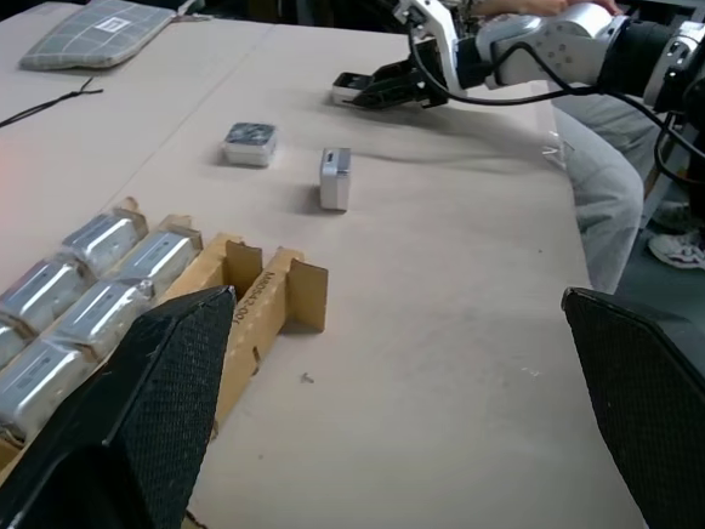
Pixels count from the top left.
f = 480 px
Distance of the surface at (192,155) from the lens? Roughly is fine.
about 45 cm
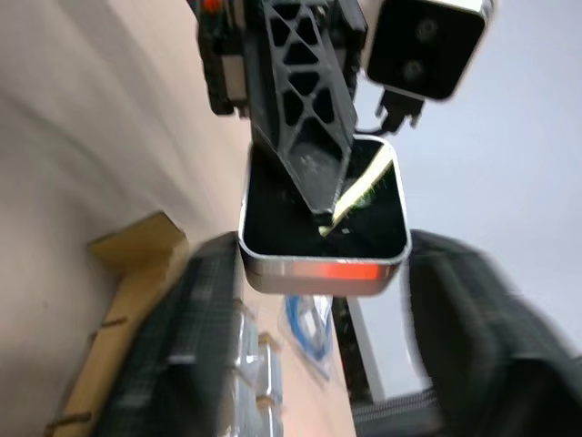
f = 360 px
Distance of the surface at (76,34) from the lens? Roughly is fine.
about 25 cm
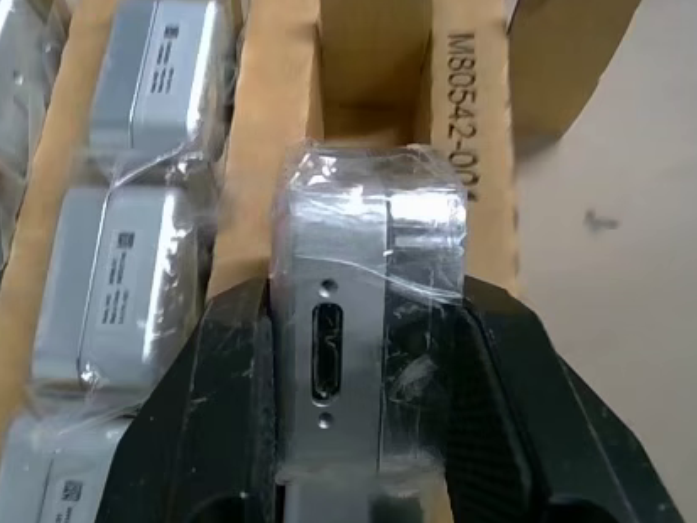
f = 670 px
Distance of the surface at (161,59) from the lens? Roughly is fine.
about 14 cm
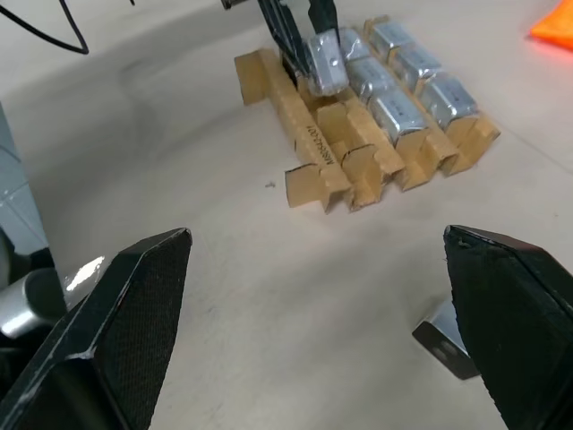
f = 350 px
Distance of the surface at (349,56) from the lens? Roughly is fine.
about 32 cm
